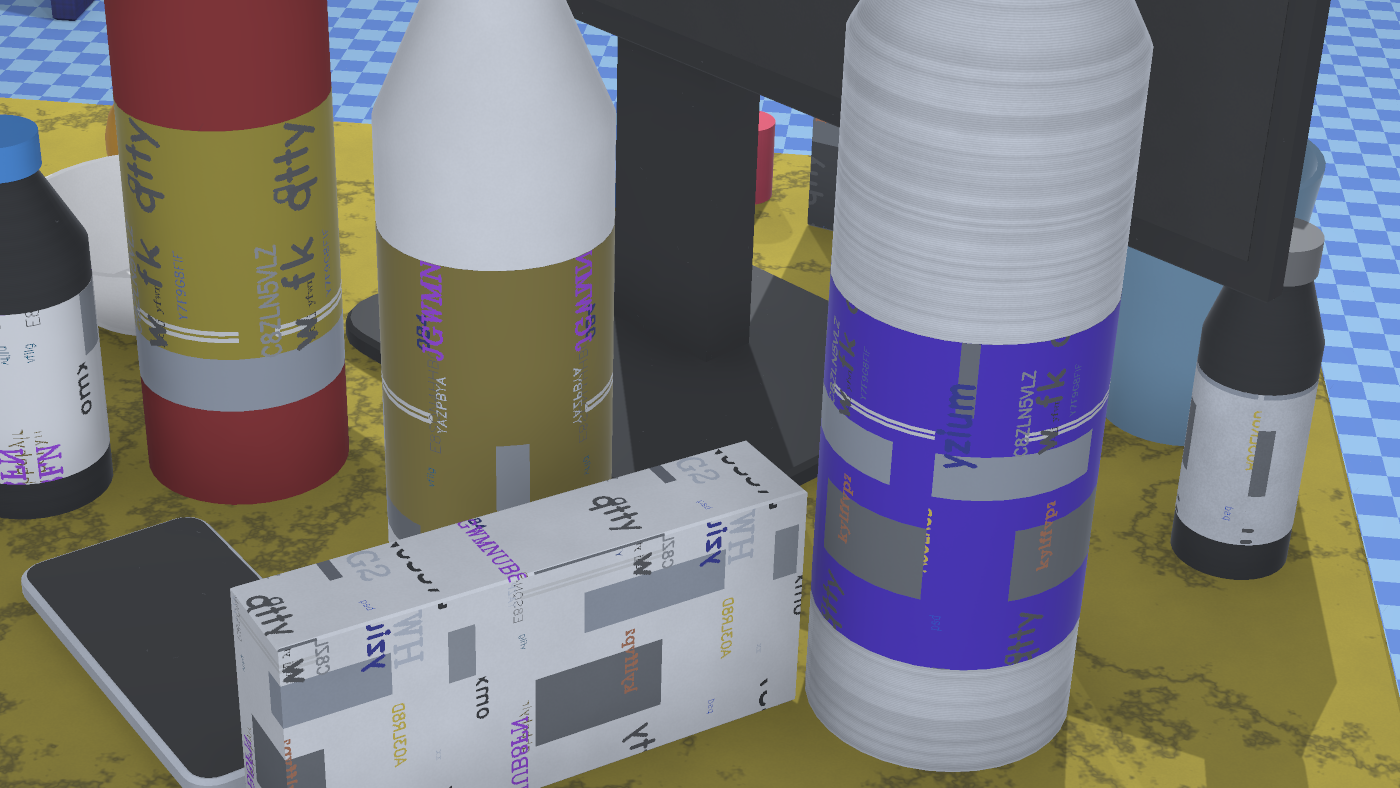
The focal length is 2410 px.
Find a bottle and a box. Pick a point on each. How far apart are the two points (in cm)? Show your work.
Bottle: at (1251, 422), depth ≈ 83.9 cm
Box: at (529, 635), depth ≈ 72.5 cm
Difference in the image plane ≈ 25.1 cm
Depth difference = 83.9 - 72.5 = 11.4 cm
Distance = sqrt(difference in the image plane^2 + depth difference^2) = sqrt(25.1^2 + 11.4^2) = 27.6 cm
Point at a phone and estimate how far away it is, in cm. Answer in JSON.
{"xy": [157, 639], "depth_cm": 80.6}
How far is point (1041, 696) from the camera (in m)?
0.769
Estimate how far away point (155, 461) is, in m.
0.906
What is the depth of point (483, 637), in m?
0.716
